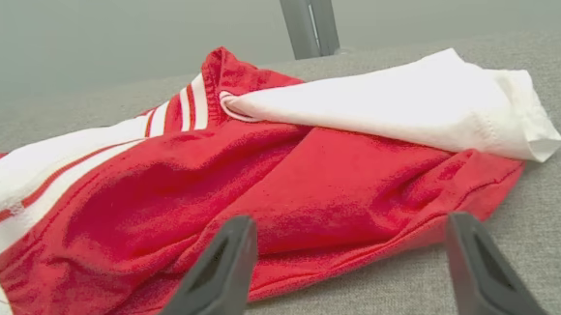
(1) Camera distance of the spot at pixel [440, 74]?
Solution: 22.9 centimeters, roughly.
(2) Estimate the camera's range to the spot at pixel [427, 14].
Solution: I'd estimate 67.8 centimeters.
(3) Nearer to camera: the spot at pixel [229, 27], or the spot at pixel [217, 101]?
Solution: The closer one is the spot at pixel [217, 101].
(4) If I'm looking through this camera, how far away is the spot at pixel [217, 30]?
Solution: The spot at pixel [217, 30] sits about 74.8 centimeters away.
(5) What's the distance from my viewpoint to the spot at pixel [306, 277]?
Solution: It's about 18.8 centimeters away.
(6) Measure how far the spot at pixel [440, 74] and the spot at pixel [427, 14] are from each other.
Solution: About 49.5 centimeters.
